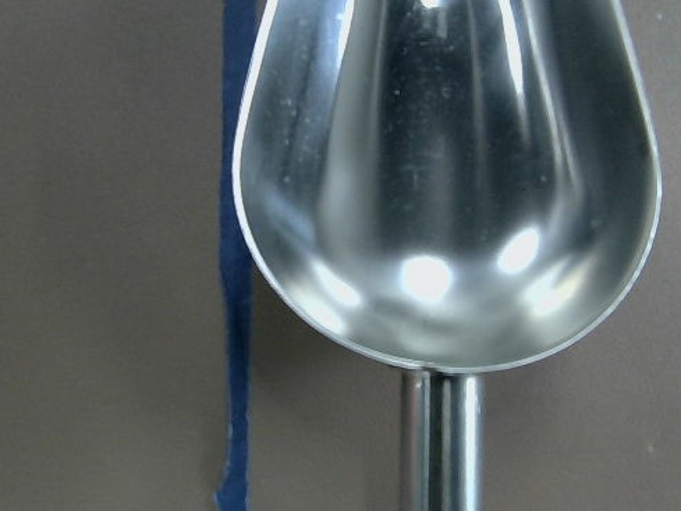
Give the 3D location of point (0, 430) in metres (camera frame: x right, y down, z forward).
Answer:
(-0.098, 0.051, 0.187)

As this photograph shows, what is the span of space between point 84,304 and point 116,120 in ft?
0.180

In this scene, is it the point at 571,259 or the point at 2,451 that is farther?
the point at 2,451

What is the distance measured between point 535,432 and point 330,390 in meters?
0.061

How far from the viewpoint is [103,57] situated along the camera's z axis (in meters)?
0.193

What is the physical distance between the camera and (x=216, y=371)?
7.39 inches

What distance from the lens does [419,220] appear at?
0.535 feet

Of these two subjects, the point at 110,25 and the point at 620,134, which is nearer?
the point at 620,134

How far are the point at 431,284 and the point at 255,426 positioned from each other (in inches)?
2.71

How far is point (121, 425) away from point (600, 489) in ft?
0.462

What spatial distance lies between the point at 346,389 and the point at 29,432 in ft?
0.302

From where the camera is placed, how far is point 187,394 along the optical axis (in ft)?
0.615

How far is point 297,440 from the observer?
186 millimetres

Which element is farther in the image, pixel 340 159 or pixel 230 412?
pixel 230 412

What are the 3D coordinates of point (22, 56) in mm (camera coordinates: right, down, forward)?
(-94, -59, 193)

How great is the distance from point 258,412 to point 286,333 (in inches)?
0.96

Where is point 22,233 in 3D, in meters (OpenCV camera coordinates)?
(-0.093, -0.006, 0.190)

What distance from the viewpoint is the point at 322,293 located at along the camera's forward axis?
157 millimetres

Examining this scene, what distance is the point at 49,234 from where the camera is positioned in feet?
0.624

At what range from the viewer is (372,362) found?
0.187 meters

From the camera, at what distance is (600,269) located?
161 millimetres
